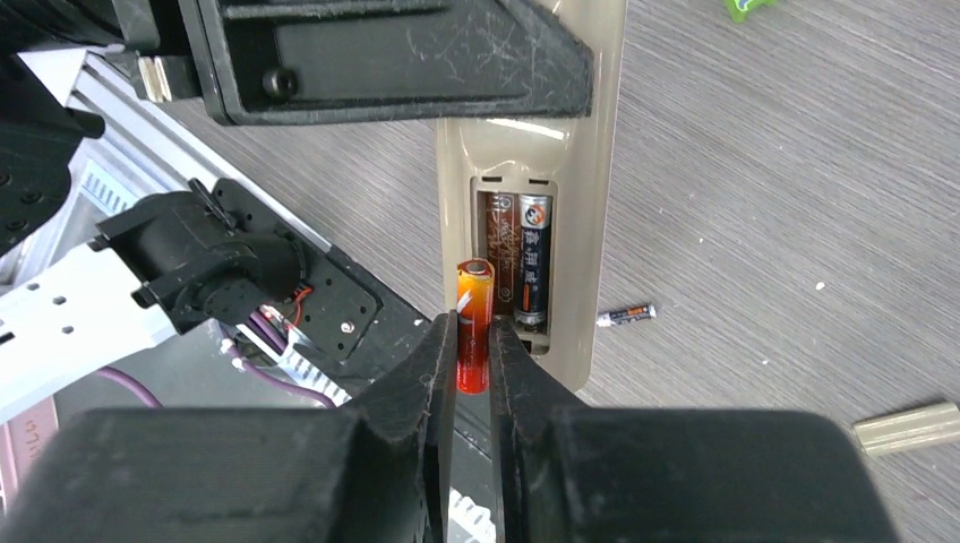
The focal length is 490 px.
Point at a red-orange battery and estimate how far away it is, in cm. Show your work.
Position in the image: (474, 272)
Opposite edges: (472, 393), (476, 259)
Apparent size = sqrt((476 - 472)**2 + (393 - 259)**2) = 134 px
Actual size ~ 3.9 cm
Depth = focal length * actual size / apparent size = 490 * 3.9 / 134 = 14.3 cm
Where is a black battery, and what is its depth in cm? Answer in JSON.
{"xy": [534, 204], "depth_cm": 13.4}
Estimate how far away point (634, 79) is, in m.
0.35
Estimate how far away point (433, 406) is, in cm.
8.0
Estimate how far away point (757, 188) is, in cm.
33.1
